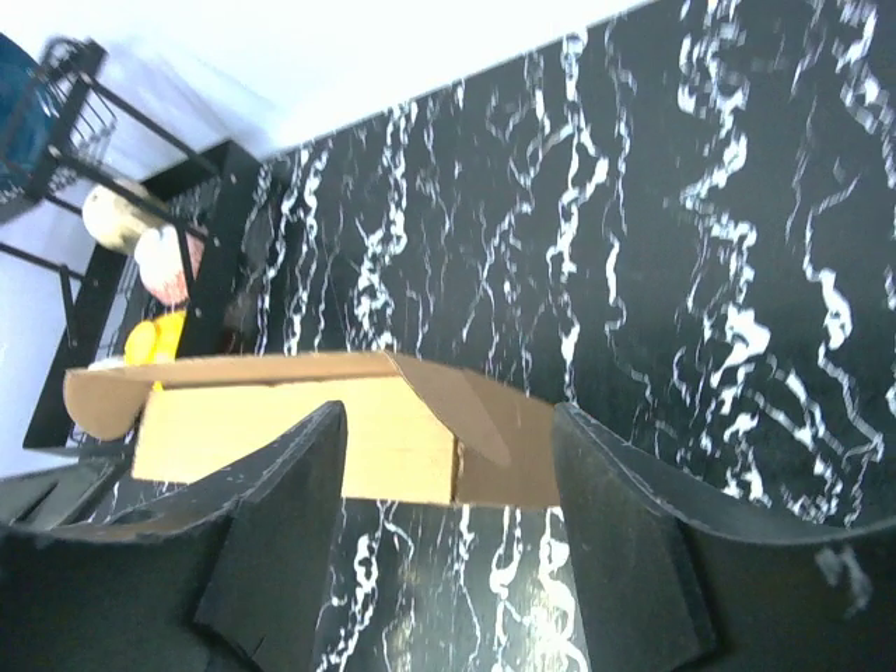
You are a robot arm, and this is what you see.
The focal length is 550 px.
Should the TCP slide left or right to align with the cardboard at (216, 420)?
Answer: Left
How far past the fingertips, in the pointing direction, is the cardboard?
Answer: 0.100 m
